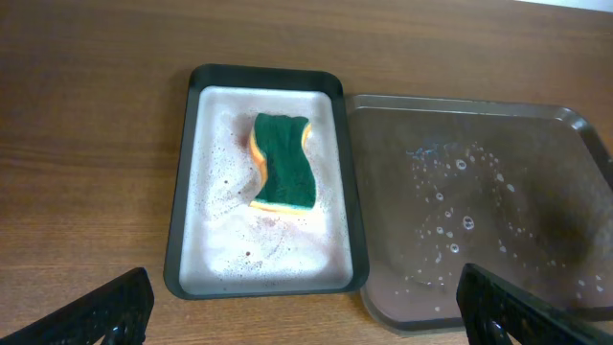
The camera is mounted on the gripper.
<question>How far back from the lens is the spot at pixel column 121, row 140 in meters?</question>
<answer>0.358 m</answer>
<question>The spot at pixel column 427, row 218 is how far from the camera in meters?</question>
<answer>0.375 m</answer>
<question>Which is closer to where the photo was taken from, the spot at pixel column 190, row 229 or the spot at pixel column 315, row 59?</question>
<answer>The spot at pixel column 190, row 229</answer>
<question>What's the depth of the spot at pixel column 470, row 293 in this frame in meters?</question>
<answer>0.089 m</answer>
